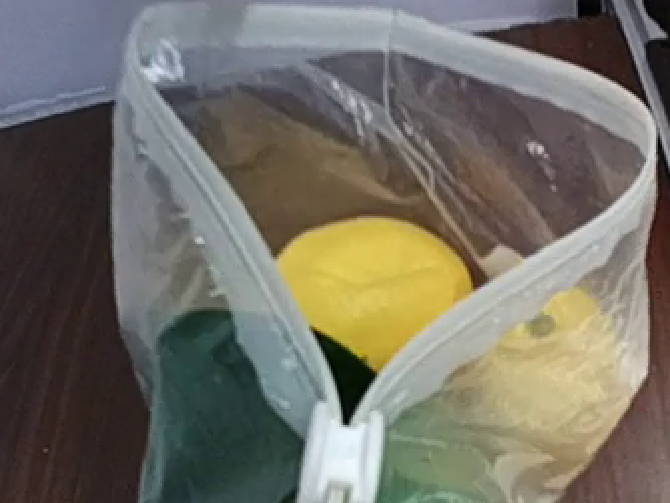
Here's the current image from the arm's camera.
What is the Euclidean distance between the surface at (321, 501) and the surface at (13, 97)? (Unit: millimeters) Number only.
762
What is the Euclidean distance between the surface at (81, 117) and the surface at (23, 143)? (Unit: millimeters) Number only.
72
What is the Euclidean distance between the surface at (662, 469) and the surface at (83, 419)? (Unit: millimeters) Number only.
348
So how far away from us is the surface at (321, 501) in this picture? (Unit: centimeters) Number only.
8.0
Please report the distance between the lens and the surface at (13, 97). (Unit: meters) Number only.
0.711
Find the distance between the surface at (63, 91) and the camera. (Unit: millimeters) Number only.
700
